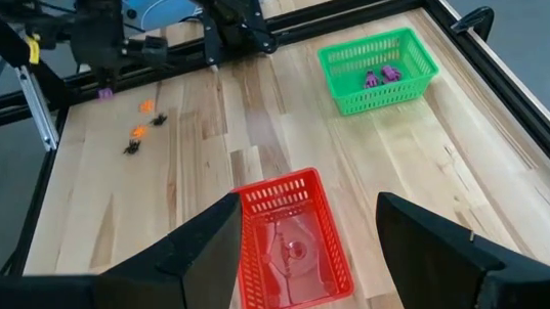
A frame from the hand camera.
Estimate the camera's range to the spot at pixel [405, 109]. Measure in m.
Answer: The range from the camera to the spot at pixel [405, 109] is 0.495 m.
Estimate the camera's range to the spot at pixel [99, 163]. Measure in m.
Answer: The range from the camera to the spot at pixel [99, 163] is 0.561 m.
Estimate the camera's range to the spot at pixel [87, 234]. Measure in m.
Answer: The range from the camera to the spot at pixel [87, 234] is 0.486 m.
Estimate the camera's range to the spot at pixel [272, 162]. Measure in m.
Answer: The range from the camera to the spot at pixel [272, 162] is 0.492 m.
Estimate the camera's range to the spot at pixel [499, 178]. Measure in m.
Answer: The range from the camera to the spot at pixel [499, 178] is 0.406 m.
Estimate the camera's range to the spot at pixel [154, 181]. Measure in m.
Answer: The range from the camera to the spot at pixel [154, 181] is 0.517 m.
